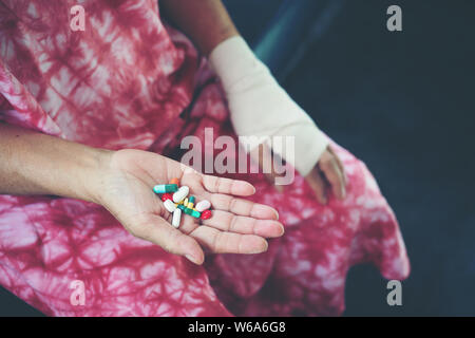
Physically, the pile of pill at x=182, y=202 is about 5 cm in length.
